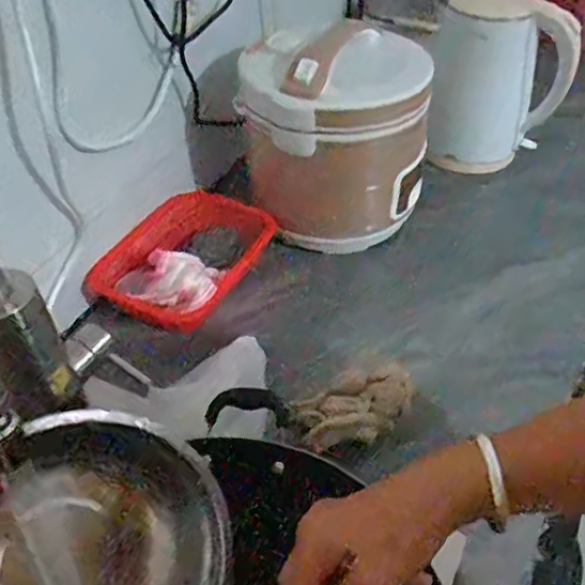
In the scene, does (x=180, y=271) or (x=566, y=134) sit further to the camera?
(x=566, y=134)

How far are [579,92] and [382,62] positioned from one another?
0.337 metres

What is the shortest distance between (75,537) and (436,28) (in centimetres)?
91.5

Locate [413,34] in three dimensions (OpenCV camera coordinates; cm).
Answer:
(20.6, -43.8, 106.5)

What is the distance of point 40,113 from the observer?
0.582m

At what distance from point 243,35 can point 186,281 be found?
1.210 feet

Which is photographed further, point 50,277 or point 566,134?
point 566,134

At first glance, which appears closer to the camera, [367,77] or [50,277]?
[50,277]

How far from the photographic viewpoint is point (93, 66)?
62.2 centimetres

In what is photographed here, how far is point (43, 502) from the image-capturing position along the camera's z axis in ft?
1.451

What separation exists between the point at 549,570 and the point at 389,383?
0.244 metres

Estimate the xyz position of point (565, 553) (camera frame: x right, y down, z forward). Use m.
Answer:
(0.172, 0.165, 0.386)

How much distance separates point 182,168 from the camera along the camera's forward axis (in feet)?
2.565

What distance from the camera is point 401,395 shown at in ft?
1.966

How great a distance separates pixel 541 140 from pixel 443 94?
0.265 meters

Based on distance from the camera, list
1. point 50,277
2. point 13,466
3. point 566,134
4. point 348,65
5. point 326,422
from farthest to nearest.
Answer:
point 566,134, point 348,65, point 50,277, point 326,422, point 13,466

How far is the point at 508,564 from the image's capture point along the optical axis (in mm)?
398

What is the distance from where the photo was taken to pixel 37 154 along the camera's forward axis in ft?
1.953

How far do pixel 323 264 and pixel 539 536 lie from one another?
1.507 feet

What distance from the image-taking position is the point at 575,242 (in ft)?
3.261

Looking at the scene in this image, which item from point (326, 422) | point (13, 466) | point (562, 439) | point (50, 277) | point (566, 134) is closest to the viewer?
point (562, 439)

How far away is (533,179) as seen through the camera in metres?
0.963

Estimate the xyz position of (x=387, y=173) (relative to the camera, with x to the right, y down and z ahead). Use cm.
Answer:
(11.7, -14.6, 76.7)
